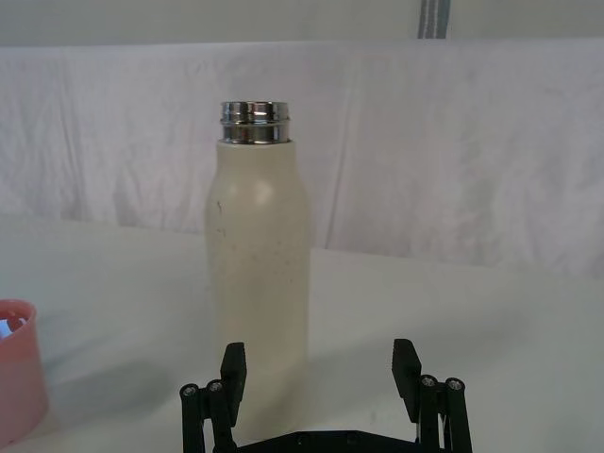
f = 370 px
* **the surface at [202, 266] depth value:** 52.5cm
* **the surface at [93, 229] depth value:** 66.2cm
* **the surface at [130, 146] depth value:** 68.1cm
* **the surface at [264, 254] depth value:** 21.5cm
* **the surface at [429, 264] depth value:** 54.0cm
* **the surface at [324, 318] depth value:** 40.7cm
